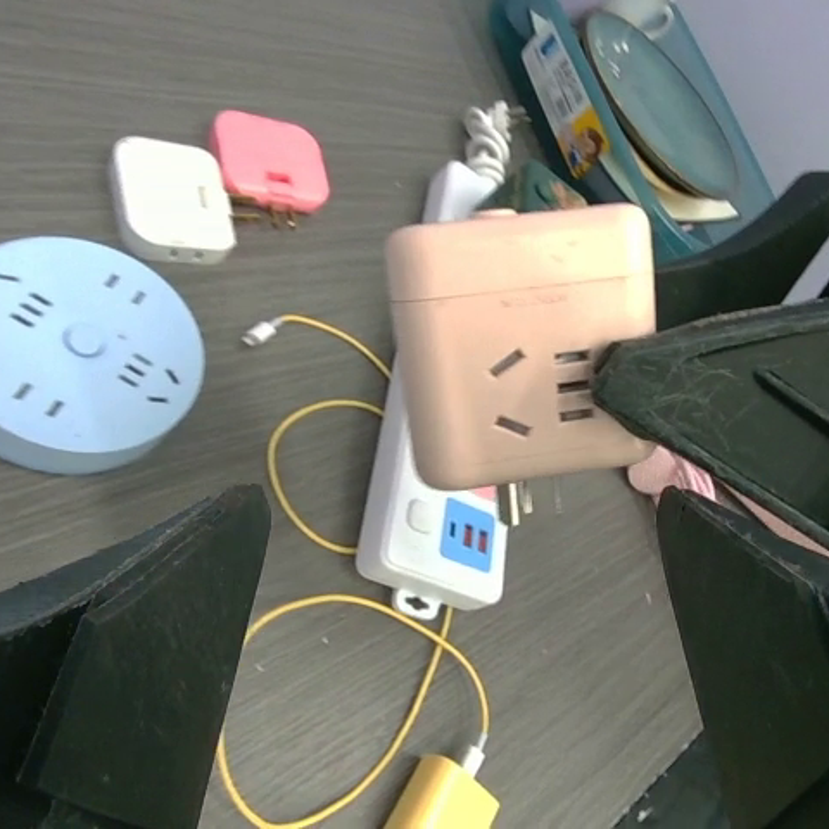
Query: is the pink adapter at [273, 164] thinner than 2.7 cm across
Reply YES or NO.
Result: NO
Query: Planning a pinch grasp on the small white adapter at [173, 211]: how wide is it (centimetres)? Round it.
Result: 6 cm
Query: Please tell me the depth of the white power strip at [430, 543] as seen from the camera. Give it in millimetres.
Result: 346 mm
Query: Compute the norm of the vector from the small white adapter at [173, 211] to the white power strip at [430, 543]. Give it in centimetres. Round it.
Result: 22 cm
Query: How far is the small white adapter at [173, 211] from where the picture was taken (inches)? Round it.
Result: 14 in
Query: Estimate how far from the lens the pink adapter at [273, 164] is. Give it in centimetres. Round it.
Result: 40 cm
